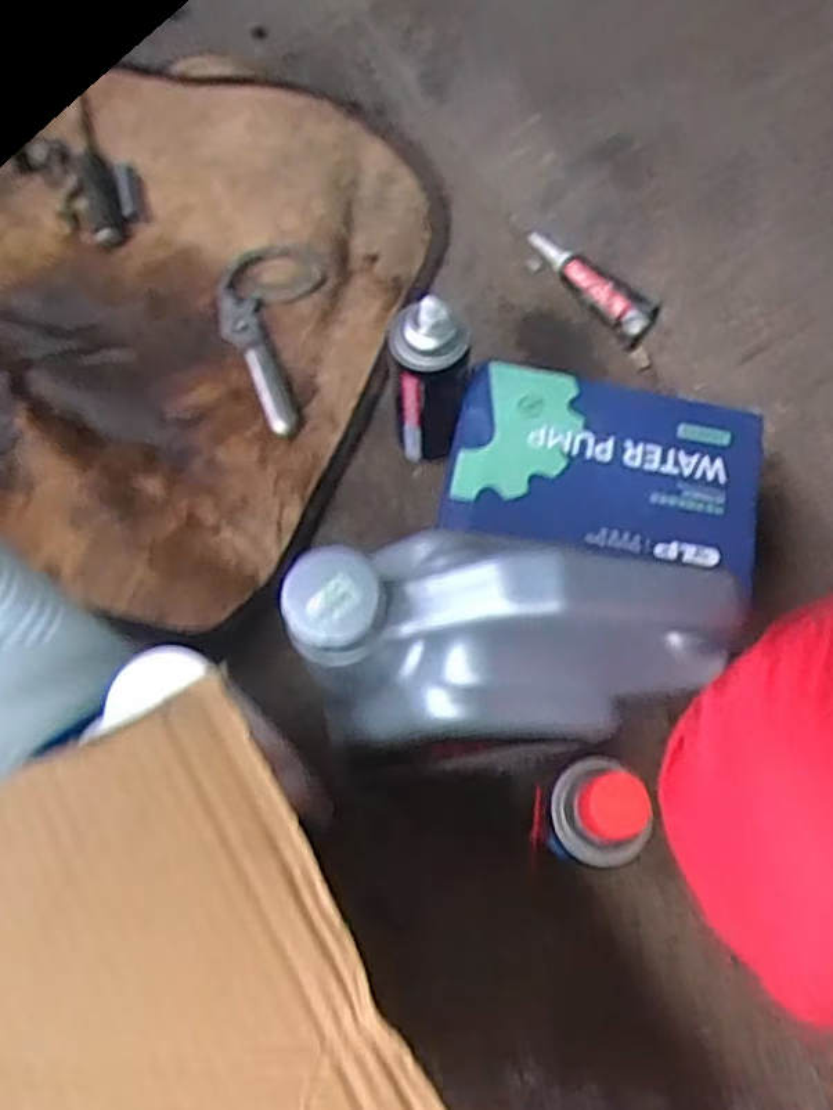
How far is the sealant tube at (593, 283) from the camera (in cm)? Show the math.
Edges: (535, 231), (642, 342)
True size across the line of sight ≈ 14.3 cm
Apparent size = √((642 - 535)² + (342 - 231)²) = 154 px
Focal length ≈ 830 px
Depth = focal length · true size / apparent size = 830 · 14.3 / 154 = 77.1 cm
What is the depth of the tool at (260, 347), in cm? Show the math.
Edges: (310, 247), (275, 436)
True size across the line of sight ≈ 17.7 cm
Apparent size = √((310 - 275)² + (436 - 247)²) = 192 px
Depth = focal length · true size / apparent size = 830 · 17.7 / 192 = 76.5 cm
